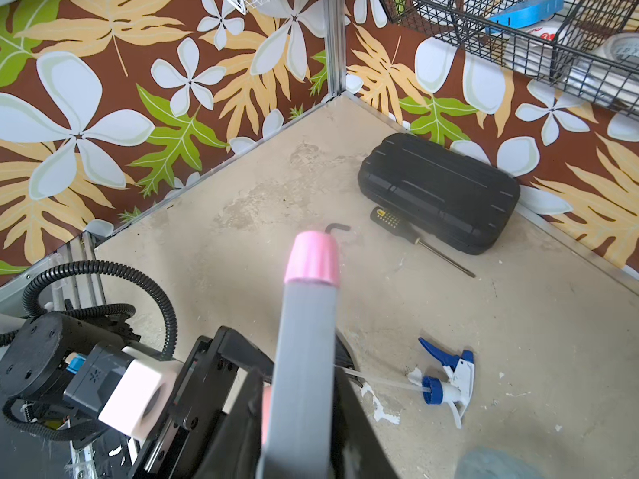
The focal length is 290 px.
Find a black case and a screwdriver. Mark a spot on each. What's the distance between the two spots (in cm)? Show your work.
Black case: pixel (455, 194), depth ≈ 48.1 cm
Screwdriver: pixel (397, 225), depth ≈ 52.1 cm
Gap in the image plane ≈ 9.5 cm
Depth gap = 52.1 − 48.1 = 4.0 cm
Total distance = √(gap in the image plane² + depth gap²) = √(9.5² + 4.0²) = 10.3 cm
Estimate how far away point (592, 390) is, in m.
0.373
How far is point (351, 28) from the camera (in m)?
0.690
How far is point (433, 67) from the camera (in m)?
0.559
